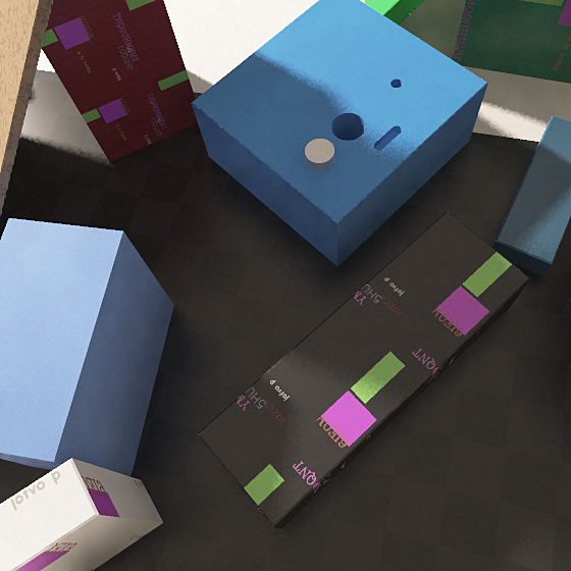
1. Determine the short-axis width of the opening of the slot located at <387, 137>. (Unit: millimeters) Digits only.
5
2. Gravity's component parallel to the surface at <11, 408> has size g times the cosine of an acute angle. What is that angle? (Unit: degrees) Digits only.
90
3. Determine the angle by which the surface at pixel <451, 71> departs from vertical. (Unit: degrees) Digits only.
90
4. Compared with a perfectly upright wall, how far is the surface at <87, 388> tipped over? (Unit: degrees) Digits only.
0
